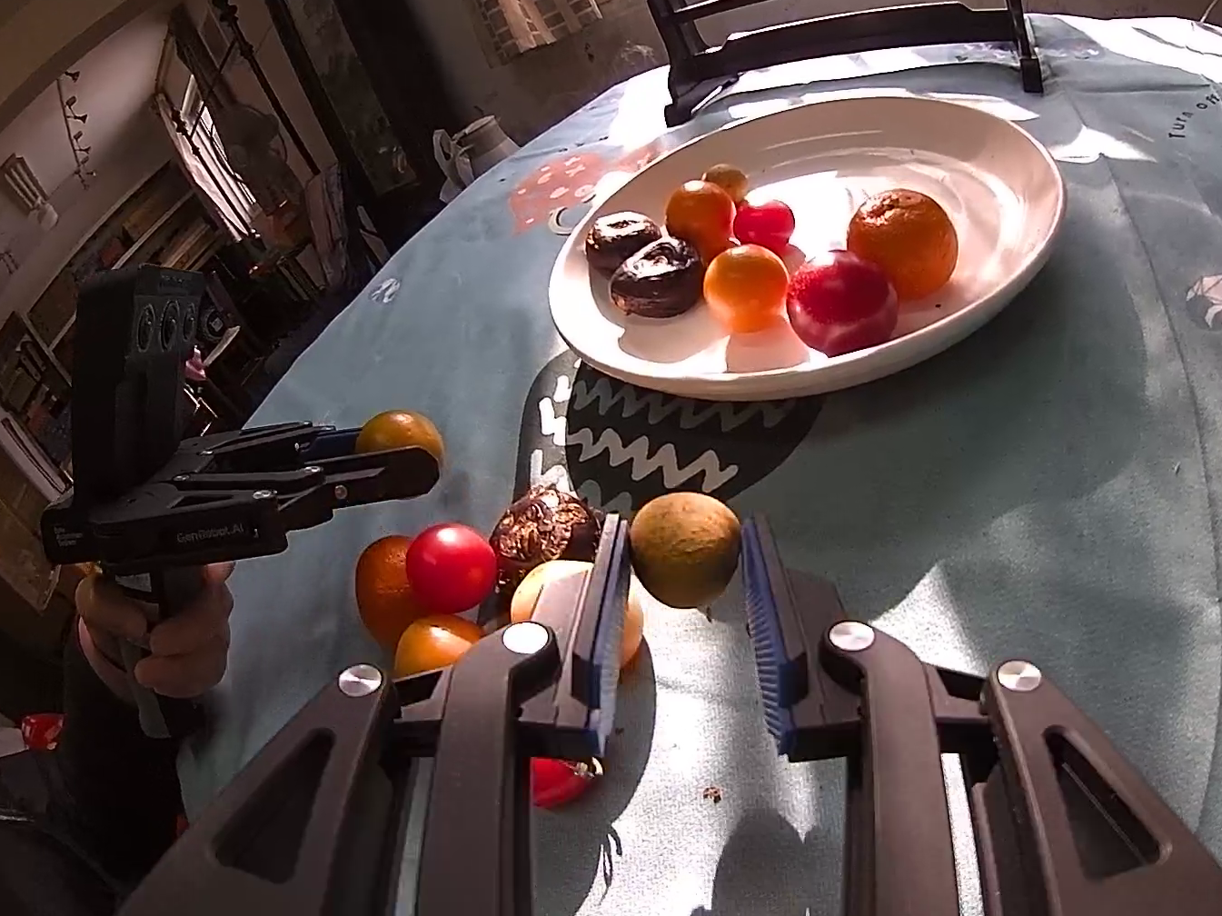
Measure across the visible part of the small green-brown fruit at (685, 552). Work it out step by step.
True size ≈ 2.6 cm
Edges: (685, 492), (685, 609)
Size in pixels = 609 − 492 = 117 px
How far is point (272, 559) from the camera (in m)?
0.27
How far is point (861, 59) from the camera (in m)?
0.50
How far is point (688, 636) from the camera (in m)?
0.16
